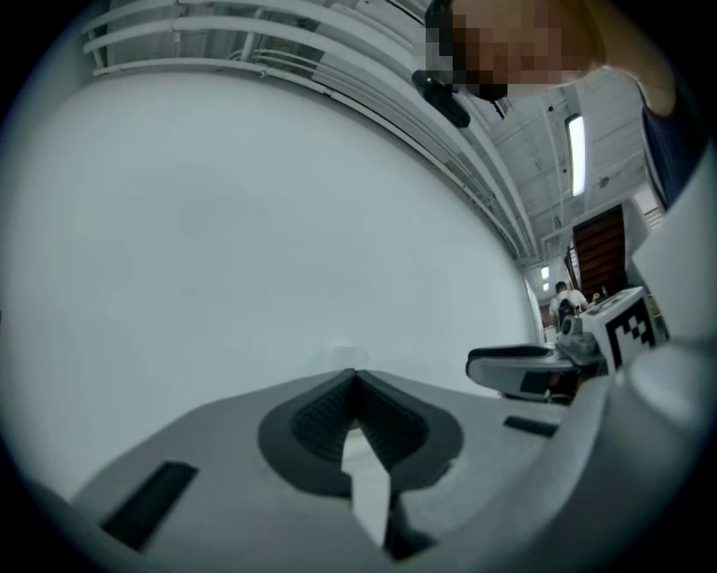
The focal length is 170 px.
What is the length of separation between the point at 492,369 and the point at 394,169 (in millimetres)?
967

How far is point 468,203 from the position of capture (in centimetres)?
150.6

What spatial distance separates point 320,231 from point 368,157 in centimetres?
55.4

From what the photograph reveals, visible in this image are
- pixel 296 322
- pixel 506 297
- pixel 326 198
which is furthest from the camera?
pixel 506 297

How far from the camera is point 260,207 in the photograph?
34.2 centimetres

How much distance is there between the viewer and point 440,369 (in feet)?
1.653

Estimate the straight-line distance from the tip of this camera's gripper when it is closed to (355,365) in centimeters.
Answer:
27.2

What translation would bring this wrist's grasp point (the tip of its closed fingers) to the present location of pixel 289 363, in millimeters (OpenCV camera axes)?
(-138, 90, 178)

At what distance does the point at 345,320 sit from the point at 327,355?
8.6 centimetres

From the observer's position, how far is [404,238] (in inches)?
23.68

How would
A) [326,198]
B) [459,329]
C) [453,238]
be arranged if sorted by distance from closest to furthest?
[326,198] < [459,329] < [453,238]

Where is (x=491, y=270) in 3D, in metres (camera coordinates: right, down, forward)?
(1.095, -0.138, 1.191)

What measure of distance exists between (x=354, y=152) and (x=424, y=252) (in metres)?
0.535

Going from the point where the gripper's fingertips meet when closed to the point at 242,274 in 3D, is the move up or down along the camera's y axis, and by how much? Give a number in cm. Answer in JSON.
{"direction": "up", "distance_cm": 7.7}

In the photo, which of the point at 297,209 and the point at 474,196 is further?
the point at 474,196

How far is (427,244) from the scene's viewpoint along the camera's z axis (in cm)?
68.3

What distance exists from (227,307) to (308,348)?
0.559ft

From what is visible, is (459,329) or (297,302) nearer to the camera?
(297,302)

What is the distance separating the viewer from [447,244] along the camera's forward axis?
2.648 feet

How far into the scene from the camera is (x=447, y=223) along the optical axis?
0.914 m

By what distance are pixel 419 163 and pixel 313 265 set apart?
1239mm

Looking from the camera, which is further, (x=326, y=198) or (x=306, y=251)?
(x=326, y=198)

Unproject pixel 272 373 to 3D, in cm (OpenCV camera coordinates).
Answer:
(-15.6, 15.7, 26.7)

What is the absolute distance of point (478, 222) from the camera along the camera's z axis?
1.475m

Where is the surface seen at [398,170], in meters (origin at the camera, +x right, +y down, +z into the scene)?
(0.211, -0.630, 0.795)

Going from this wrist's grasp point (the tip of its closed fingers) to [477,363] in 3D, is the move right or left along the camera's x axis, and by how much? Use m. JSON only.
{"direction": "right", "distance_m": 0.097}

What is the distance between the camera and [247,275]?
29.2cm
